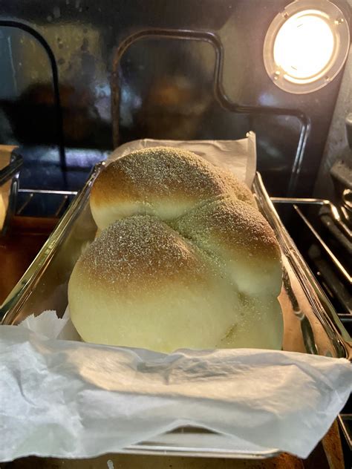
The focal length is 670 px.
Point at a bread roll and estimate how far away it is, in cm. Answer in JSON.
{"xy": [177, 260], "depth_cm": 37.8}
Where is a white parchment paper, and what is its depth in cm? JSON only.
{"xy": [209, 151], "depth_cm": 55.8}
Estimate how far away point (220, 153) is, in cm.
55.7
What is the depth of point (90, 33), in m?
0.53
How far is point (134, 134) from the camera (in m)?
0.58
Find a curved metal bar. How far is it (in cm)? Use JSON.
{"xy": [217, 88], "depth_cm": 55.1}
